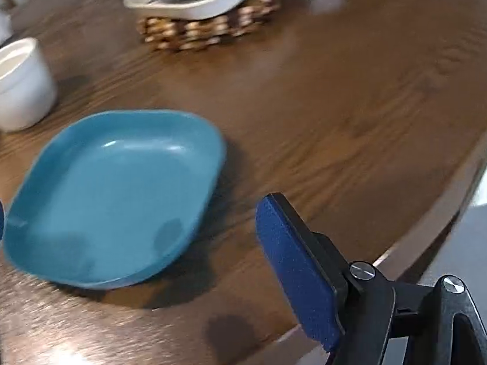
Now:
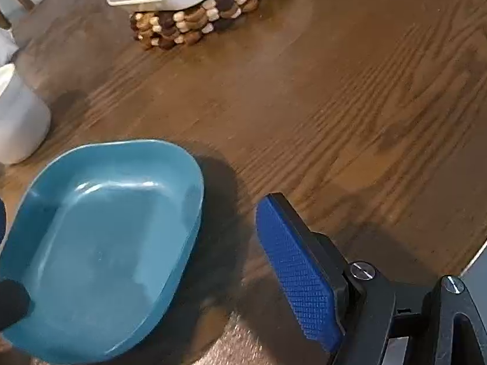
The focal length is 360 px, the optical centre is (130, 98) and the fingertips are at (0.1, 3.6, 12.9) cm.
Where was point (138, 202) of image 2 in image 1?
[157, 162]
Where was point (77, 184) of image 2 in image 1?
[95, 144]
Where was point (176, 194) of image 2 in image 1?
[190, 157]
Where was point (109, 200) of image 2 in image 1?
[127, 159]
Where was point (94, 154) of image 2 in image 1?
[116, 120]
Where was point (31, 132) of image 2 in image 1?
[38, 104]
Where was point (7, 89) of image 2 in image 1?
[28, 59]
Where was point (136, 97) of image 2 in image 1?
[143, 87]
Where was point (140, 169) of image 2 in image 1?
[162, 135]
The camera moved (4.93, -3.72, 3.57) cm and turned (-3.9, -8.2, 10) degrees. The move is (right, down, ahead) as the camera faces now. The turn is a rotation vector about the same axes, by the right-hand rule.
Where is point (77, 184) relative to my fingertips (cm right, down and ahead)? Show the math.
In image 1: (95, 144)
Lens distortion: small
With the camera's turn undone = (95, 144) rotated by (3.9, 8.2, -10) degrees = (153, 120)
Disparity in x = 153 - 77 = 76 px
Pixels from centre = 153 - 130 = 23 px
Depth = (focal length · move right - pixels from centre · move ahead) / disparity = (360 · 4.93 - 23 · 3.57) / 76 = (1774.8 - 82.11) / 76 = 1692.69 / 76 = 22.3 cm
Right of the camera ≈ -3.4 cm
Down from the camera ≈ 5.5 cm
Offset = (right, down, depth) - fingertips = (-3.4, 5.5, 22.3) - (0.1, 3.6, 12.9) = (-3.5, 1.9, 9.4) cm
Between the fingers? no
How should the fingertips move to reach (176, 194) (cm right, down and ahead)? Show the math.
In image 1: (190, 157)
Lens distortion: small
With the camera's turn undone = (190, 157) rotated by (3.9, 8.2, -10) degrees = (251, 118)
Disparity in y = 118 - 194 = -76 px
Pixels from centre = 118 - 98 = 20 px
Depth = (focal length · move down - pixels from centre · move ahead) / disparity = (360 · (-3.72) - 20 · 3.57) / (-76) = (-1339.2 - 71.4) / (-76) = -1410.6 / (-76) = 18.6 cm
Right of the camera = (x - centre x) · depth / focal length = (176 - 130) · 18.6 / 360 = 2.4 cm
Down from the camera = (y - centre y) · depth / focal length = (194 - 98) · 18.6 / 360 = 5.0 cm
Offset = (right, down, depth) - fingertips = (2.4, 5.0, 18.6) - (0.1, 3.6, 12.9) = (2.3, 1.4, 5.7) cm
Between the fingers? no
